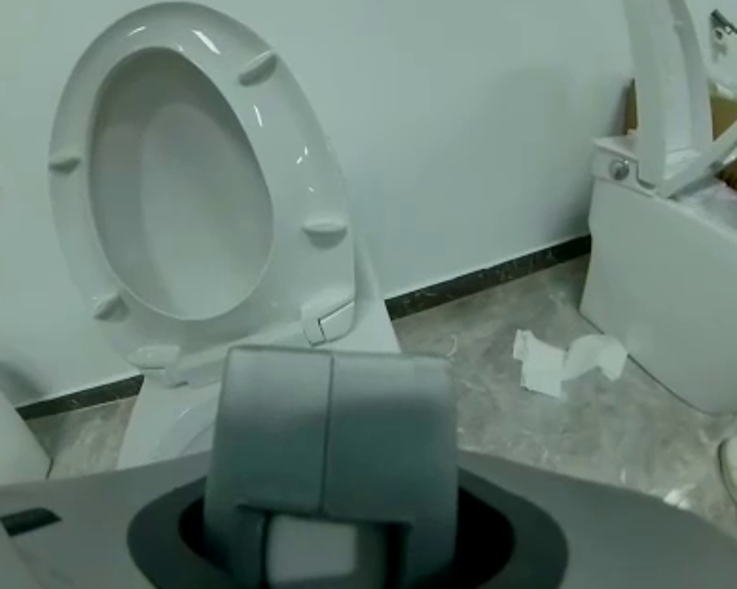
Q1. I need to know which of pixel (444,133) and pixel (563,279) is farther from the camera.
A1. pixel (563,279)

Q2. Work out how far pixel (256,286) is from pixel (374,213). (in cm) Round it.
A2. 47

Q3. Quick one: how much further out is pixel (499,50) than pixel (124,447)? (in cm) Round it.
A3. 26

